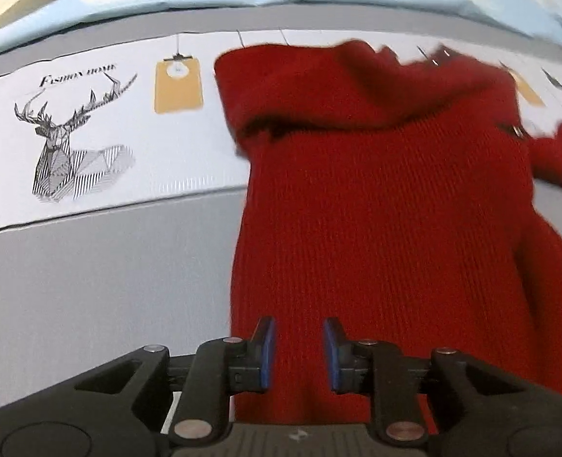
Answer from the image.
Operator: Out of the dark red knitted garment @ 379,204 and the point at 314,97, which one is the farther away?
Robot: the point at 314,97
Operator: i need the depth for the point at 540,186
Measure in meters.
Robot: 0.410 m
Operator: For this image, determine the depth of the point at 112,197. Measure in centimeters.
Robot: 33.6 cm
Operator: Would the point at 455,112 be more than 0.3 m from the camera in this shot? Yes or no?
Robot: yes
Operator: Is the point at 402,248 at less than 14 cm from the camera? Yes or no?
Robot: no
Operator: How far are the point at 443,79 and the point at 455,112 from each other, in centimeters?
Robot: 5.3 cm
